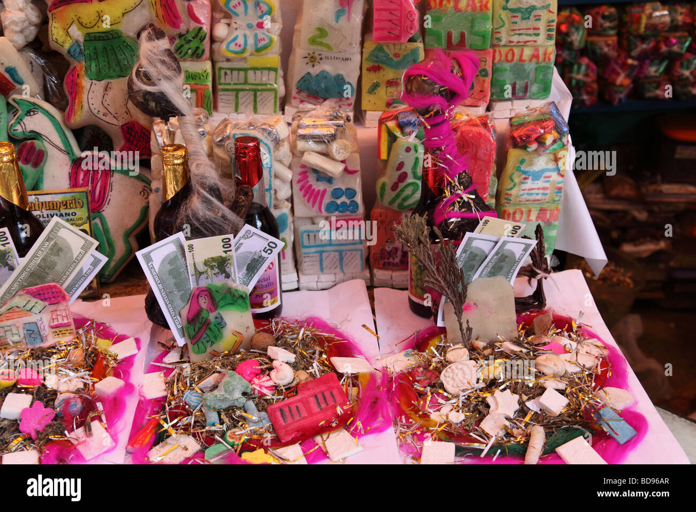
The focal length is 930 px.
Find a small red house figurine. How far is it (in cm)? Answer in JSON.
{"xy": [311, 409], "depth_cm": 122.3}
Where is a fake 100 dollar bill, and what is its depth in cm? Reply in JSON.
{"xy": [168, 279], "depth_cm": 129.2}
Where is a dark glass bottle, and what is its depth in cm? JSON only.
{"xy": [261, 221], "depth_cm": 135.8}
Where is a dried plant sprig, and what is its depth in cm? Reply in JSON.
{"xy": [435, 269], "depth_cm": 129.0}
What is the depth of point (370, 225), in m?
1.524
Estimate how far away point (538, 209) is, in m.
1.515
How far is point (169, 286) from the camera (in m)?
1.294
